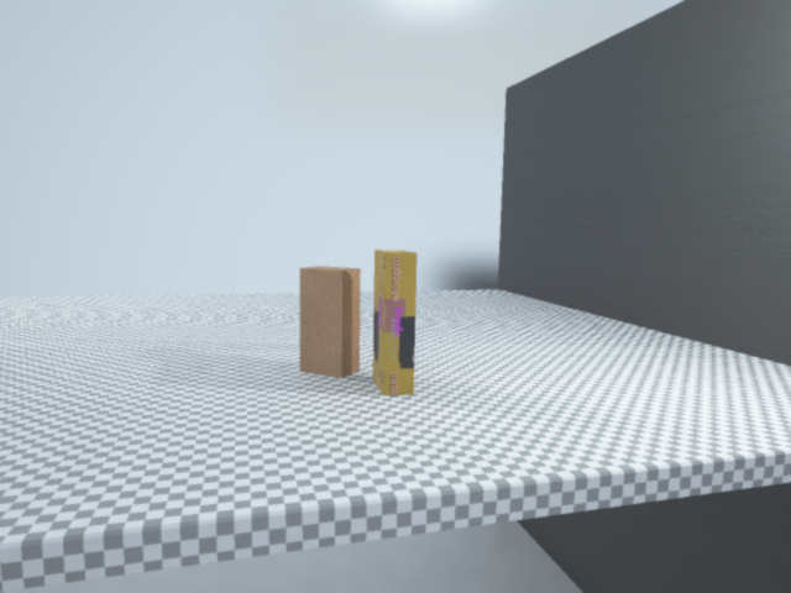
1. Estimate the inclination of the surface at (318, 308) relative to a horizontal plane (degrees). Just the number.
90
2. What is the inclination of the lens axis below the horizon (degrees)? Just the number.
7
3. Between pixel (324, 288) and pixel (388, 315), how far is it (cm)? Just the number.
11.3
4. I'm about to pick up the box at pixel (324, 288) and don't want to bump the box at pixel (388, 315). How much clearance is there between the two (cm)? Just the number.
3.6
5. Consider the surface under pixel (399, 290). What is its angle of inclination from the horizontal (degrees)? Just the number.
90
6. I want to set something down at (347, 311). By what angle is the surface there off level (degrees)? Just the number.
90
